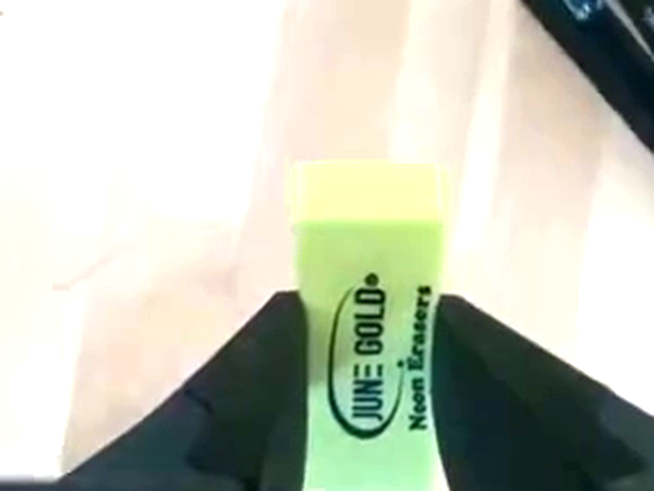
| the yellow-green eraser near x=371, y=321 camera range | 10.3 centimeters |
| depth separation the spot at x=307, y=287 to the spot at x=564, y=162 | 19.7 centimeters |
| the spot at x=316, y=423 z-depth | 10.7 centimeters |
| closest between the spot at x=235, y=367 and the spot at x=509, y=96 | the spot at x=235, y=367 |
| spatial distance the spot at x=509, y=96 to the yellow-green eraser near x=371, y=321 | 20.8 centimeters |
